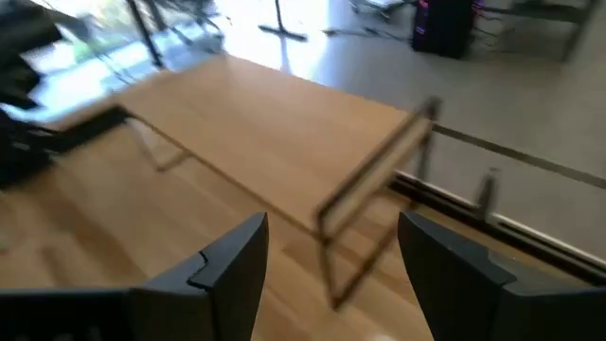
How far from the camera would you say point column 590, row 207 is? (Unit: centimeters)
139.5 cm.
How far from the camera would you say the shelf at column 275, row 123 is? (Unit: centimeters)
37.3 cm.
How far from the camera would you say point column 583, row 103 is? (Unit: centimeters)
196.9 cm.
How far from the camera would you say point column 432, row 214 is? (Unit: centimeters)
43.6 cm.
